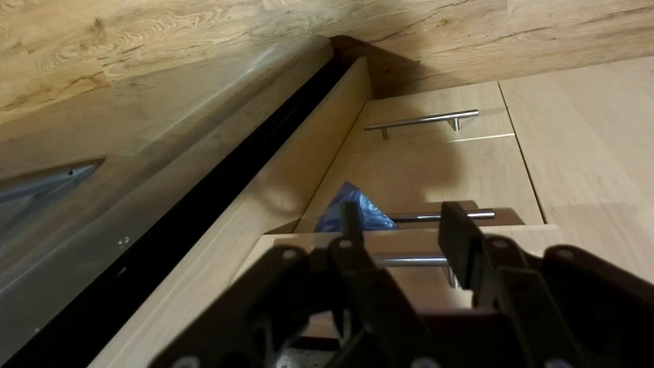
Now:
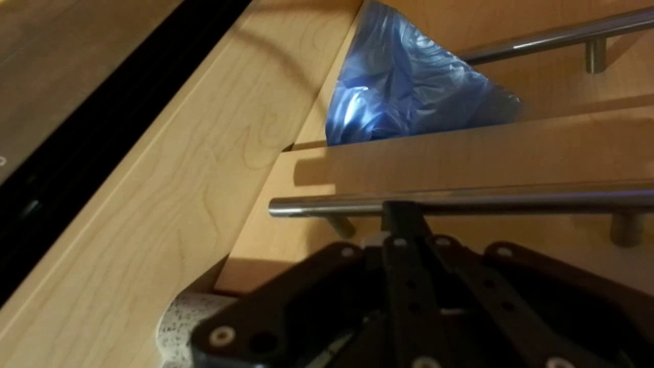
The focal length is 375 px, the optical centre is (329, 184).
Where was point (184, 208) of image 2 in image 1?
[217, 285]
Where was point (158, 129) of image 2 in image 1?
[212, 235]
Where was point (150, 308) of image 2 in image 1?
hidden
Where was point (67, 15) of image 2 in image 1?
[168, 162]
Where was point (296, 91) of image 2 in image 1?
[283, 221]
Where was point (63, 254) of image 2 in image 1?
[162, 299]
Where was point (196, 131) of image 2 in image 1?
[230, 239]
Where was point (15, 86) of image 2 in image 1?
[139, 199]
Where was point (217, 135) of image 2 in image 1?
[239, 243]
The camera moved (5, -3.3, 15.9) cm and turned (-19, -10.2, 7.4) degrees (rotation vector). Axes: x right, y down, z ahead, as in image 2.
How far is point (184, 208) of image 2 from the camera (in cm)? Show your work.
Match in image 1: (217, 285)
Lens distortion: small
Without the rotation = (217, 285) rotated by (19, 10.2, -7.4) degrees = (295, 165)
Shift in x = 295 - 184 = 111 px
Pixels from centre = 295 - 329 = -34 px
Depth = (focal length * move right - pixels from centre * move ahead) / shift = (375 * 5 - (-34) * 15.9) / 111 = (1875 - (-540.6)) / 111 = 2415.6 / 111 = 21.8 cm
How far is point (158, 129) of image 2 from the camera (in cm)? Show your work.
Match in image 1: (212, 235)
Lens distortion: small
Without the rotation = (212, 235) rotated by (19, 10.2, -7.4) degrees = (281, 120)
Shift in x = 281 - 158 = 123 px
Pixels from centre = 281 - 329 = -48 px
Depth = (focal length * move right - pixels from centre * move ahead) / shift = (375 * 5 - (-48) * 15.9) / 123 = (1875 - (-763.2)) / 123 = 2638.2 / 123 = 21.4 cm
